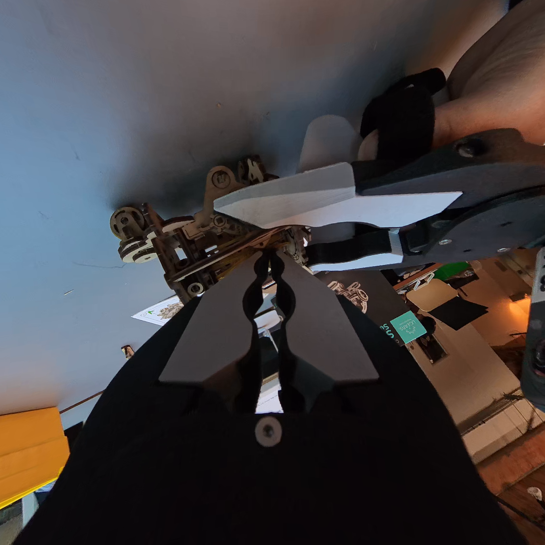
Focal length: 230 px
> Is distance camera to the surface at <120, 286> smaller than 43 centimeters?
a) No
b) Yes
b
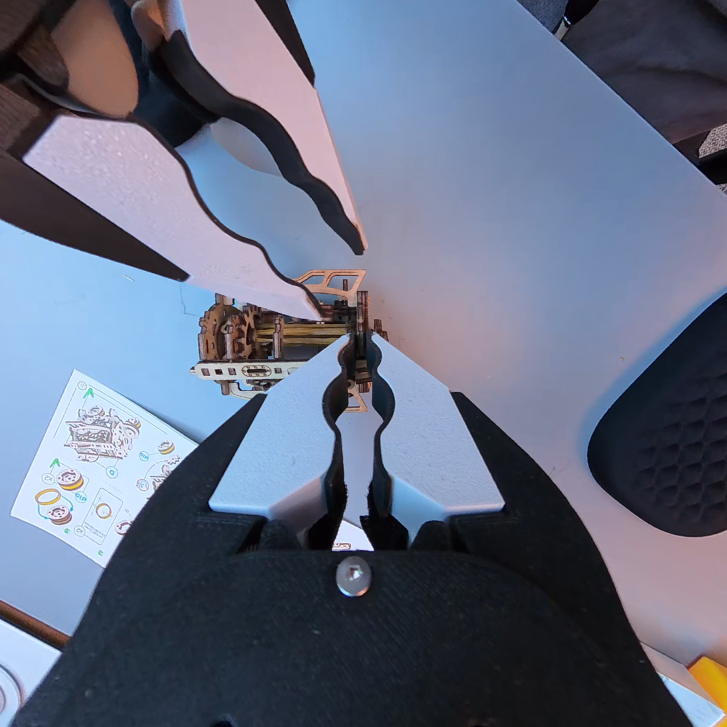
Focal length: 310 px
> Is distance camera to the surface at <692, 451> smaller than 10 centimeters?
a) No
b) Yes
a
